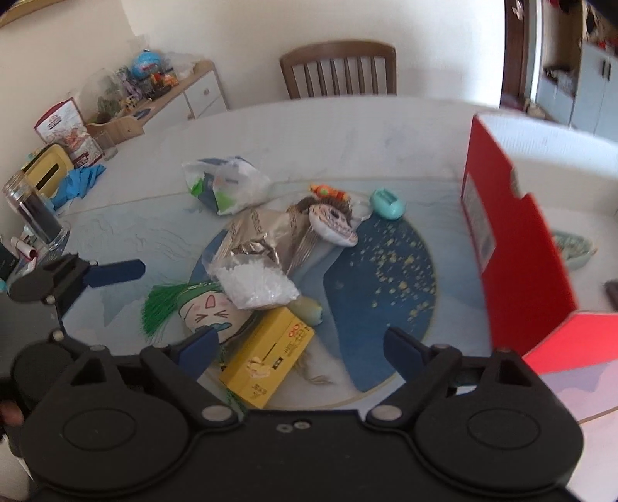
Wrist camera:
can see the doll	Yep.
camera range to the yellow box at 267,360	0.189 m.
